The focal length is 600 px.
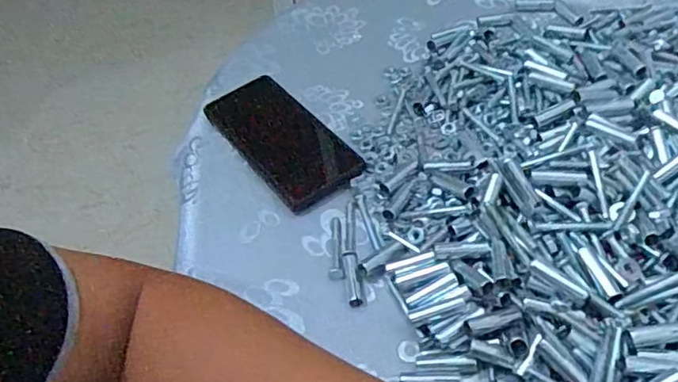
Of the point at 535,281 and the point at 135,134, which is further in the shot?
the point at 135,134

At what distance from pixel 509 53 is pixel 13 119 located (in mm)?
1586

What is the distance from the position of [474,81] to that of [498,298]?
0.23 meters

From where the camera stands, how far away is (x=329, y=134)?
543 mm

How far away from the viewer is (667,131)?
0.47 metres

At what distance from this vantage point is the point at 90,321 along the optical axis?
0.34 metres

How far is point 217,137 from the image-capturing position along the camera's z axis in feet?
1.82

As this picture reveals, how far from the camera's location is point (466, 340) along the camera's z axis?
0.39m

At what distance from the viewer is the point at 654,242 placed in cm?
40.1

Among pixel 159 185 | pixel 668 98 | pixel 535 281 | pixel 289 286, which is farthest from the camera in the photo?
pixel 159 185

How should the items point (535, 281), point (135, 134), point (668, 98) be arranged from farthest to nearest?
1. point (135, 134)
2. point (668, 98)
3. point (535, 281)

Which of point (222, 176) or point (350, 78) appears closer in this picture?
point (222, 176)

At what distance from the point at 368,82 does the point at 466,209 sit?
0.19 meters

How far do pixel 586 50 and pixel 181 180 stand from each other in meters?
0.39

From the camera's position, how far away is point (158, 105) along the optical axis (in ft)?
5.68

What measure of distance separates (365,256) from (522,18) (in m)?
0.34

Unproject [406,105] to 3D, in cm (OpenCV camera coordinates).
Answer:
(6.3, -8.0, 55.4)

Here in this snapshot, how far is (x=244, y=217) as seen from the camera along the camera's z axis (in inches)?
19.21

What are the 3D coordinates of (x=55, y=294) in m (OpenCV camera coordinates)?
(-0.155, 0.056, 0.325)

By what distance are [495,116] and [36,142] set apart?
1.48m

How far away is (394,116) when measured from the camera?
1.792 feet

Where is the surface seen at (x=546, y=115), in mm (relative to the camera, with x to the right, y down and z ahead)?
(175, -64, 503)
